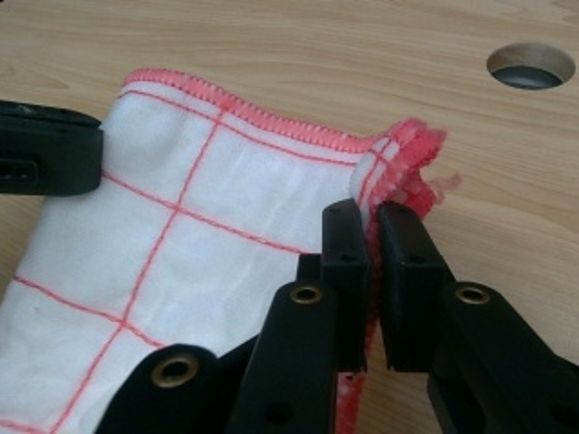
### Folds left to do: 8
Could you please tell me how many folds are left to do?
8 folds

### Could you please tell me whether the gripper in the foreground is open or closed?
The gripper is nearly closed, with its fingers pinching the edge of the cloth.

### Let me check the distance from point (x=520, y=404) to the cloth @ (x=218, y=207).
around 0.099 m

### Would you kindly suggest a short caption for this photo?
Robot gripper with a red-and-white checked cloth

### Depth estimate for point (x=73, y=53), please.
around 0.360 m

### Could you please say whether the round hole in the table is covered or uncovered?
Uncovered

